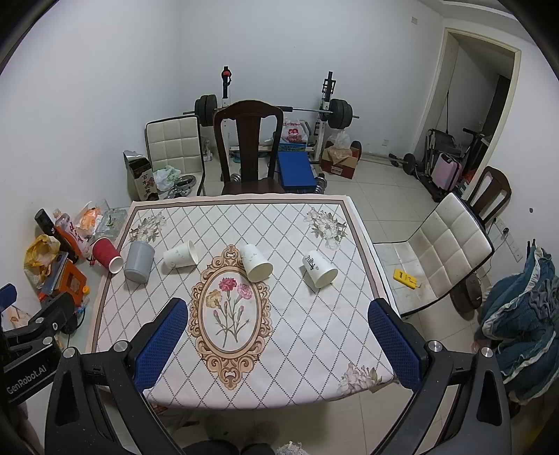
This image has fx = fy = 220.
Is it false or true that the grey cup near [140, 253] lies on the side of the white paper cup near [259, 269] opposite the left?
False

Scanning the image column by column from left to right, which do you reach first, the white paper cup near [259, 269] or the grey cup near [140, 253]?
The grey cup

